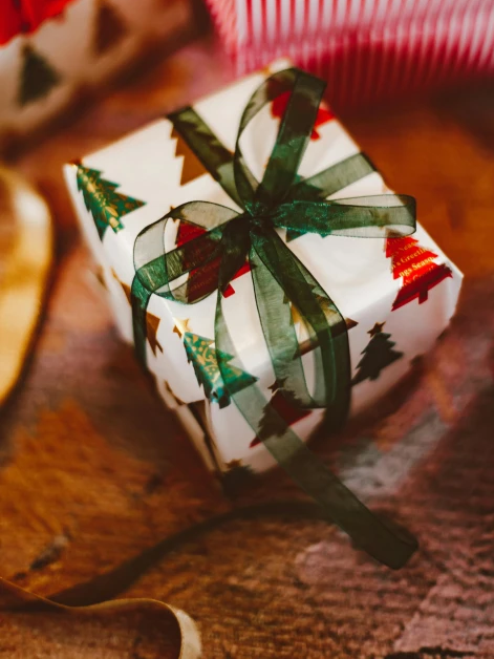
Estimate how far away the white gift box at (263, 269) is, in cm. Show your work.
Endpoints: (165, 119), (358, 411)
Physical size ≈ 9.4 cm
Apparent size = √((358 − 165)² + (411 − 119)²) = 350 px
Focal length ≈ 1330 px
Depth = focal length × physical size / apparent size = 1330 × 9.4 / 350 = 35.7 cm
